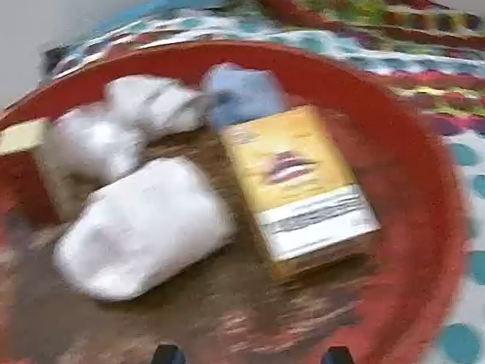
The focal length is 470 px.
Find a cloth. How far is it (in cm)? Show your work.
Location: (159, 219)
Edges: (64, 275), (210, 187)
Span in the image = √((210 - 64)² + (275 - 187)²) = 170 px
Real span ≈ 8.8 cm
Depth = focal length × real span / span in the image = 470 × 8.8 / 170 = 24.3 cm
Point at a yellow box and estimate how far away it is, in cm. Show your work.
Location: (312, 216)
Edges: (247, 207), (350, 169)
Span in the image = √((350 - 247)² + (207 - 169)²) = 110 px
Real span ≈ 5.7 cm
Depth = focal length × real span / span in the image = 470 × 5.7 / 110 = 24.4 cm
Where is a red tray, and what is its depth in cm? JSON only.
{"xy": [27, 358], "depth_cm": 21.8}
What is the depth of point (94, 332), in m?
0.23
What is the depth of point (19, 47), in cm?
54.8
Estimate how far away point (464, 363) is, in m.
0.20
